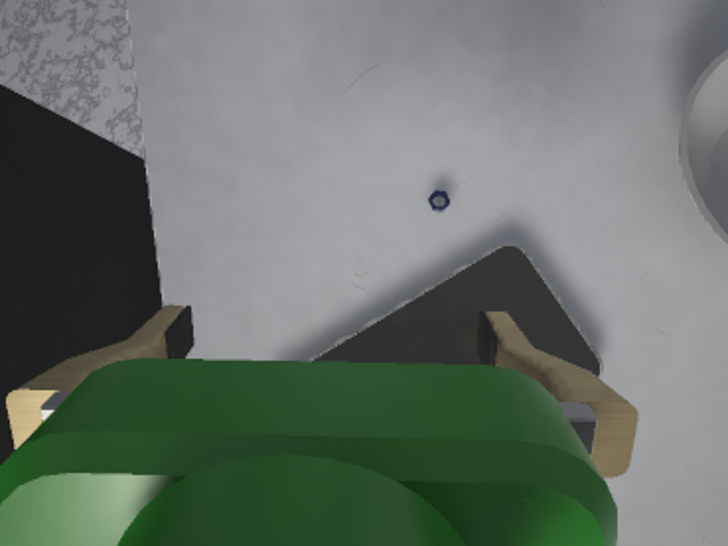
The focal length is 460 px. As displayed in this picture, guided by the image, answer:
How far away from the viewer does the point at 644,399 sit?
21.4cm

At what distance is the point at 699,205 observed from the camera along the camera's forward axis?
183 mm

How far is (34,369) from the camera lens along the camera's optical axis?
595 millimetres

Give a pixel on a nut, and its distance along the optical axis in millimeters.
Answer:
(438, 194), 227 millimeters

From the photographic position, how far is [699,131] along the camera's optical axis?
204 millimetres

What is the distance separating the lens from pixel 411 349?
0.22 metres

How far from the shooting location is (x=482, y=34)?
0.23 metres

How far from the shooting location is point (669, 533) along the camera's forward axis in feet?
0.69

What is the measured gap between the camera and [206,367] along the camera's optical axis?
3.62 inches

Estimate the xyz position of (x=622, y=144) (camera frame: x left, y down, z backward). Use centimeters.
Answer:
(-12.8, -6.4, -22.1)
